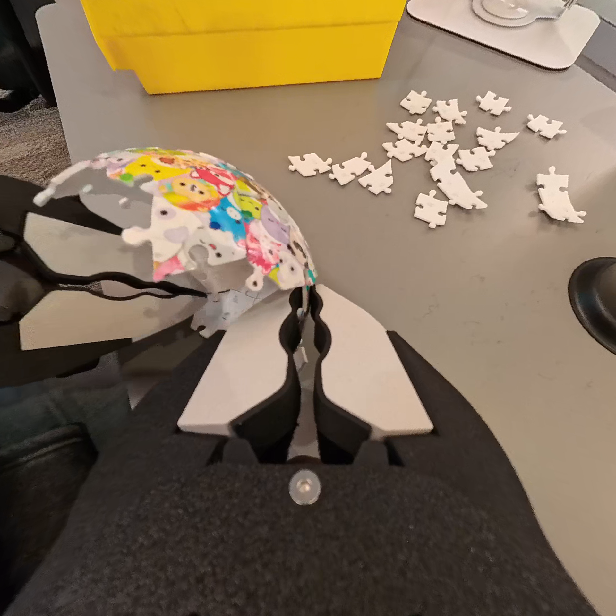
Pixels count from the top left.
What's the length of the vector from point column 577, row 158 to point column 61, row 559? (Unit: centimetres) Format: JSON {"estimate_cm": 42.7}
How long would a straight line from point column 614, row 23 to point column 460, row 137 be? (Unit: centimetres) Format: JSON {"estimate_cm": 34.4}
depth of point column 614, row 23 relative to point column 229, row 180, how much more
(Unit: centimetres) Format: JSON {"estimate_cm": 26.2}
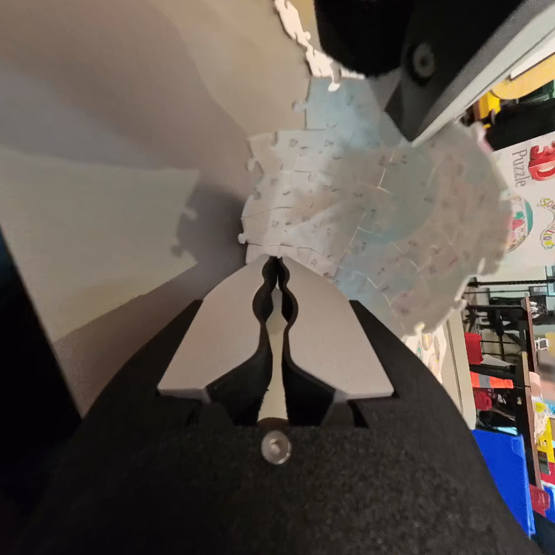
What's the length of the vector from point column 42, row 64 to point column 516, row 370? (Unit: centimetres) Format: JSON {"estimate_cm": 337.7}
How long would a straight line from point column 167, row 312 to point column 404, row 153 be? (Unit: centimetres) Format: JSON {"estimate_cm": 13.6}
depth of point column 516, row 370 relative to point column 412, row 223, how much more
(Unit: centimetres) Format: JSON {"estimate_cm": 218.7}
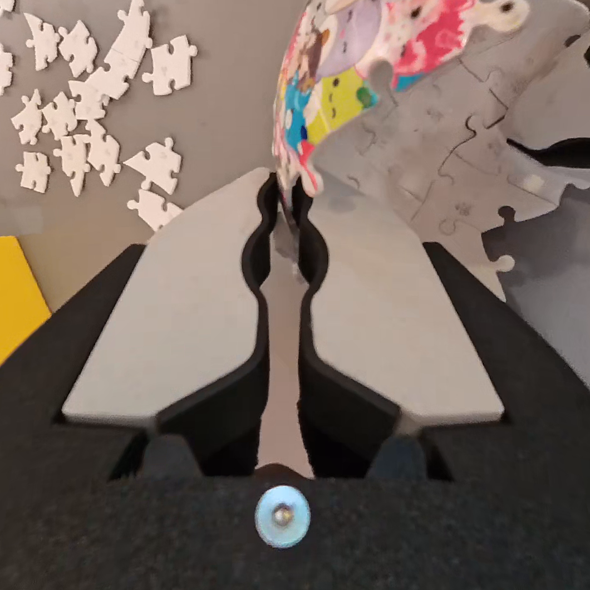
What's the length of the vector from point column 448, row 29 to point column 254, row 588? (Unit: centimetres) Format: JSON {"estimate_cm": 7.4}
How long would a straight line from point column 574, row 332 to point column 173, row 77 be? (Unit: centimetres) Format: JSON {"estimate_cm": 22.3}
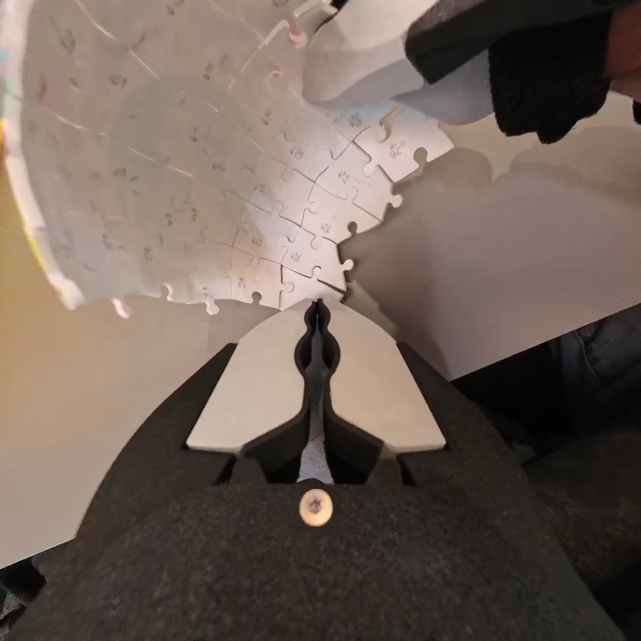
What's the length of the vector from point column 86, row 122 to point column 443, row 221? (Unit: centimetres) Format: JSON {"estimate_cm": 14.5}
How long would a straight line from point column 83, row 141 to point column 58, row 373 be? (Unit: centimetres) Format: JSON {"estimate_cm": 18.5}
